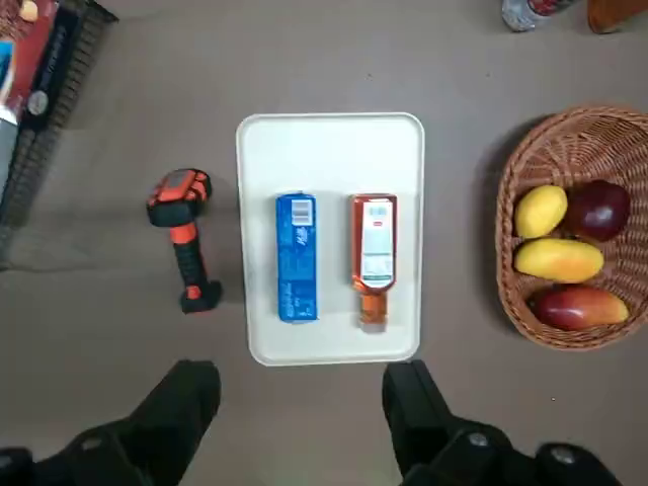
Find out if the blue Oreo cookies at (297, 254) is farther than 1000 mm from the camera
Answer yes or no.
No
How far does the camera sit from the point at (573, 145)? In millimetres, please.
561
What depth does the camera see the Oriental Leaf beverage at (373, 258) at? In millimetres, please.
531
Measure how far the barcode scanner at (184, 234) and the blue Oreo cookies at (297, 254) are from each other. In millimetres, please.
146
